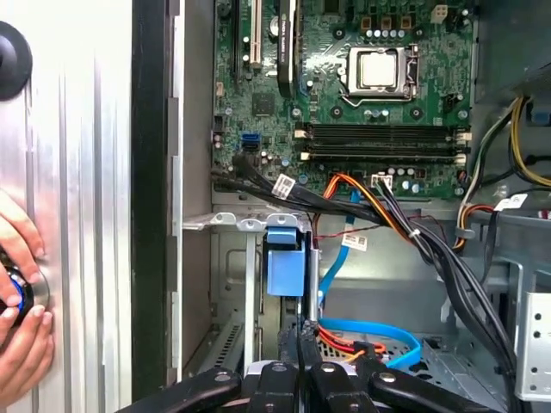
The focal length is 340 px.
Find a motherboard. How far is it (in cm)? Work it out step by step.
Location: (353, 88)
Edge pixels: (214, 92), (469, 100)
Span in pixels = sqrt((469 - 214)^2 + (100 - 92)^2) = 255 px
Physical span ≈ 24.2 cm
Depth = focal length * physical span / span in pixels = 340 * 24.2 / 255 = 32.3 cm
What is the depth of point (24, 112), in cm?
36.9
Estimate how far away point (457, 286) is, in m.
0.24
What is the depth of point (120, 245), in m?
0.37
